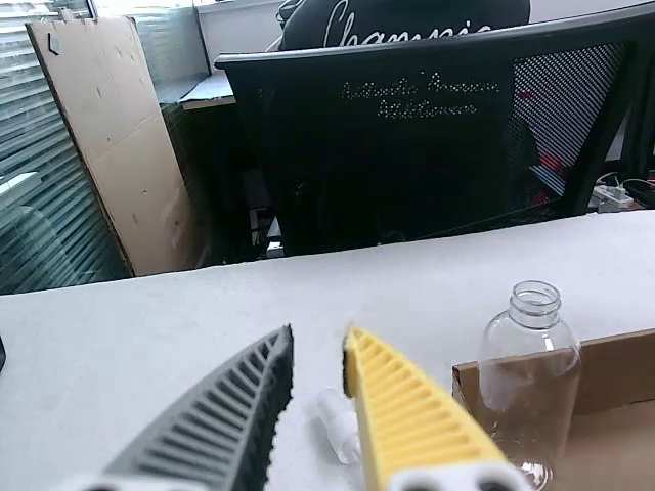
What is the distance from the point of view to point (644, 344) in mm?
250

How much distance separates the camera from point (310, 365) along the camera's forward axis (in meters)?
0.336

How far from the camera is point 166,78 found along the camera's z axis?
159.9cm

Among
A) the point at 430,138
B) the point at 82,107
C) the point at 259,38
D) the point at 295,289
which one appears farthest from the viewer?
the point at 259,38

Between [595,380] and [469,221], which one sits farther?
[469,221]

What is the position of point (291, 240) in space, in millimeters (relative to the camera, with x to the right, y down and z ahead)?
(-58, -10, 727)

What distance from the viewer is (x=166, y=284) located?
18.07 inches

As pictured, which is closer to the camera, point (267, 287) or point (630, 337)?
point (630, 337)

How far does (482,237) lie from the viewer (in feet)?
1.502

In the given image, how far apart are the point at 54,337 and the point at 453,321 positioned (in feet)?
1.118

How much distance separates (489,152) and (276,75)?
28.1 cm

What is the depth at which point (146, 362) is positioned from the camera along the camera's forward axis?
362 mm

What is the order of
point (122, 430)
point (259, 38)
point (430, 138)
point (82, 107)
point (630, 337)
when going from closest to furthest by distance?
point (630, 337)
point (122, 430)
point (430, 138)
point (82, 107)
point (259, 38)

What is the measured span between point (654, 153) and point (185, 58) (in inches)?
81.77

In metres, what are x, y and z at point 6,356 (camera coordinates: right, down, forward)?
(-0.271, 0.092, 0.390)

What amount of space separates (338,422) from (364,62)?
1.165 feet

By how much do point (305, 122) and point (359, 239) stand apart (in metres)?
0.206

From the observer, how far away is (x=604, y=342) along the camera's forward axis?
0.246 metres

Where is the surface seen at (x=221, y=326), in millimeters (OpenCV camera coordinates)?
(-90, 67, 390)

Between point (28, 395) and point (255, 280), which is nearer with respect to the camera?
point (28, 395)

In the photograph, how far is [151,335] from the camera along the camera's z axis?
0.393m

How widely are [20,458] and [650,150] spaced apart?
99.67 inches

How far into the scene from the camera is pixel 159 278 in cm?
47.2
